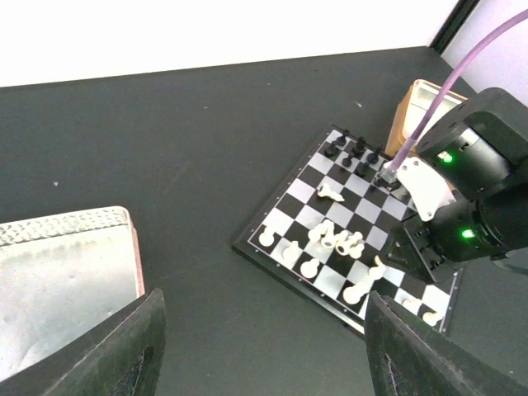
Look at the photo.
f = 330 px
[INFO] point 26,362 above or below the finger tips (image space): below
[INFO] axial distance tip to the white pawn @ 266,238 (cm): 27.0
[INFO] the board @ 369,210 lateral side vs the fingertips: right
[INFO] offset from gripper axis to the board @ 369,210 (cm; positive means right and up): (14.2, -14.3)
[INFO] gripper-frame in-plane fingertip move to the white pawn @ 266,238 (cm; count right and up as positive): (-0.3, -14.6)
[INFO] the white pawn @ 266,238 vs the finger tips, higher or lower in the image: higher
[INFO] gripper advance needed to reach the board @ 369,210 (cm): 34.0
